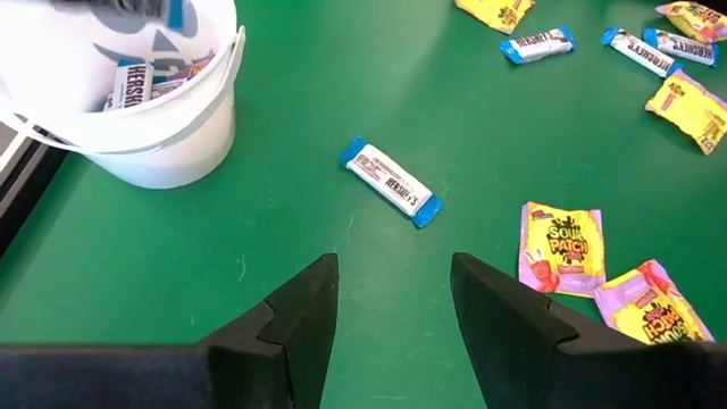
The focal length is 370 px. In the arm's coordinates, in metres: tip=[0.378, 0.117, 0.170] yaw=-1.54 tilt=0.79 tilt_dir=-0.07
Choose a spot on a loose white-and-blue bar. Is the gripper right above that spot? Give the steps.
Loose white-and-blue bar: pixel (392, 183)
Spot straight below the gripper: (355, 335)
Offset right in the picture ≈ 0.029 m
Offset up in the picture ≈ 0.121 m
Picture right, in the arm's axes = (cos(yaw), sin(yaw)) = (cos(-1.54), sin(-1.54)) = (0.031, -1.000)
Picture up, in the arm's axes = (-sin(yaw), cos(yaw)) = (1.000, 0.031)
Move = offset right × picture right + offset up × picture up = 0.029 × (0.031, -1.000) + 0.121 × (1.000, 0.031) = (0.122, -0.025) m
New position = tip + move = (0.378, 0.117) + (0.122, -0.025) = (0.500, 0.092) m
Distance to move = √(0.122² + (-0.025)²) = 0.125 m
Lined up (within 0.02 m)? 0.125 ≥ 0.02, so no
